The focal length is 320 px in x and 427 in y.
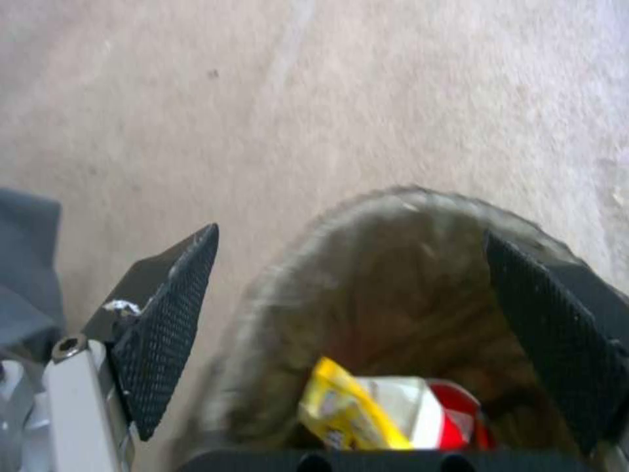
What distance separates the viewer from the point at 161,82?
0.696 metres

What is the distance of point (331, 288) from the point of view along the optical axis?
0.283 metres

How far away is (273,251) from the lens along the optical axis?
50.7 centimetres

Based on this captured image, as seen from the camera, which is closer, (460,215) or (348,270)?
(460,215)

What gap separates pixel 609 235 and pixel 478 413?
1.250 ft

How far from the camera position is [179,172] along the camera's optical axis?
0.586 m

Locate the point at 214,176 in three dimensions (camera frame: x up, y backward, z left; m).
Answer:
(0.083, -0.576, 0.182)

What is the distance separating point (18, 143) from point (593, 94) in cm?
114.6

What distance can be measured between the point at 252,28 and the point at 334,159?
0.376 meters

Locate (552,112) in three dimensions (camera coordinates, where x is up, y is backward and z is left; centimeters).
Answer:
(18.1, -61.1, -45.4)

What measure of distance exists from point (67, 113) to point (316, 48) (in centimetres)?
54.5

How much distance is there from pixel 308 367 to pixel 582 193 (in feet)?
1.721

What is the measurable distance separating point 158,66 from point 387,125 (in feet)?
1.711

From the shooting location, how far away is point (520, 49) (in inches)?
27.20

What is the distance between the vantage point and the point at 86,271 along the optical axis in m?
0.509

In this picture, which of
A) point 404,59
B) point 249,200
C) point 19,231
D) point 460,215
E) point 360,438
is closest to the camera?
point 460,215

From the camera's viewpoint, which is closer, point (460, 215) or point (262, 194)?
point (460, 215)

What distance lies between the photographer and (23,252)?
1.143 ft

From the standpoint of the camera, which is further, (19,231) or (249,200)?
(249,200)

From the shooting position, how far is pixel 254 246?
0.513 m

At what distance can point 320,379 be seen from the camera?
11.61 inches

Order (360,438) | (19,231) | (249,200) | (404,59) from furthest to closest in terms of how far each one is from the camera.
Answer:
1. (404,59)
2. (249,200)
3. (19,231)
4. (360,438)

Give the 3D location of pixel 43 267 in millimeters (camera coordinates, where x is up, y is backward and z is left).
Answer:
(-25, -365, 314)
